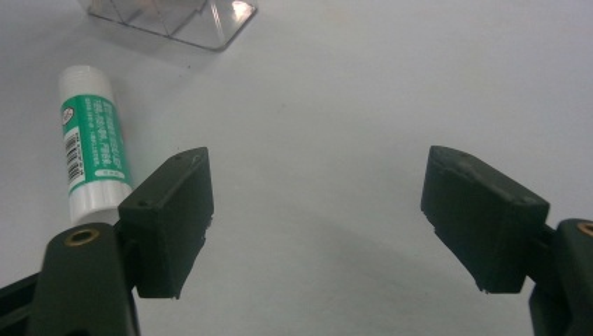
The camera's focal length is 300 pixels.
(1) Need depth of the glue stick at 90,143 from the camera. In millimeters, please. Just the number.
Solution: 140
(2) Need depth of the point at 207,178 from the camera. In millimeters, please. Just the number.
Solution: 94
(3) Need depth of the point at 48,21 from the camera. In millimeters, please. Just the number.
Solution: 231
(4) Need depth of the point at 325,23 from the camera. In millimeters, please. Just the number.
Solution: 221
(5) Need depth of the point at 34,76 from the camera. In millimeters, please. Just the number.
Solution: 201
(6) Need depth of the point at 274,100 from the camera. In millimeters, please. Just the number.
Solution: 184
